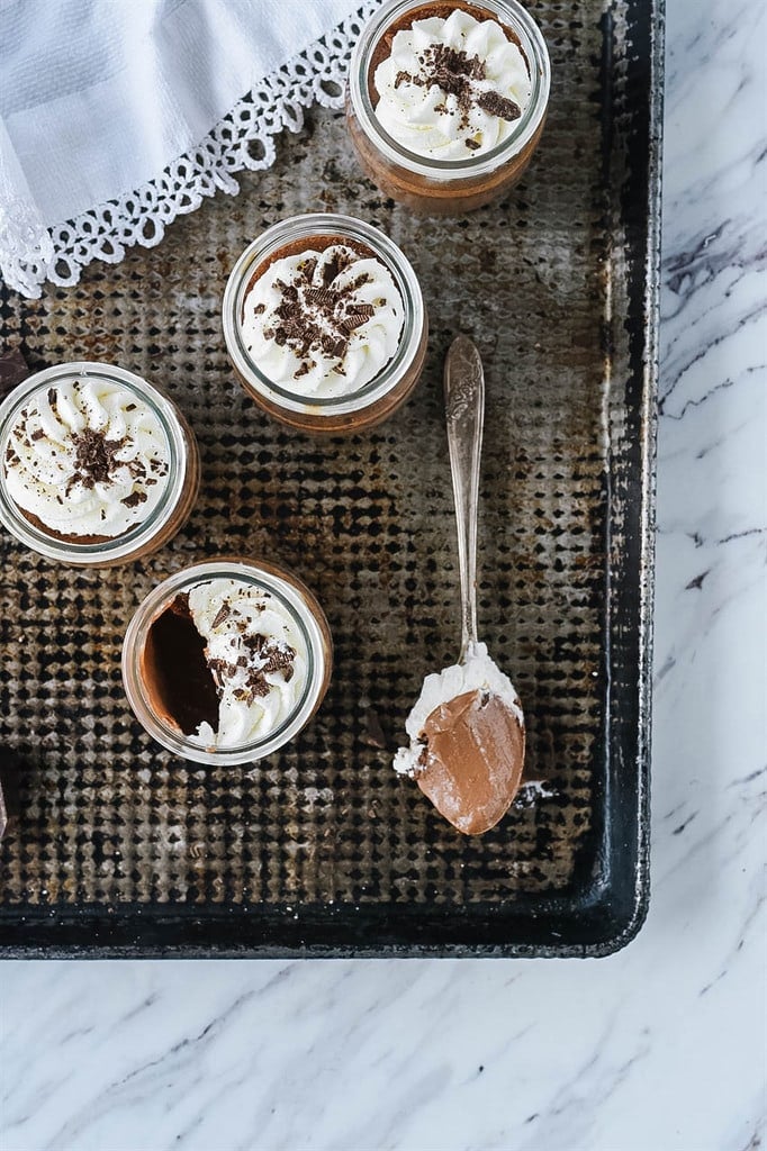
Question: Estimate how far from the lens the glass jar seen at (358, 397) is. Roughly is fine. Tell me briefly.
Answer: Around 0.54 metres.

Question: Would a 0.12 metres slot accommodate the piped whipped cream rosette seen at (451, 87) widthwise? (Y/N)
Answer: Y

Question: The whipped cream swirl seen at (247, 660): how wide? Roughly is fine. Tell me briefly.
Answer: About 0.03 metres across.

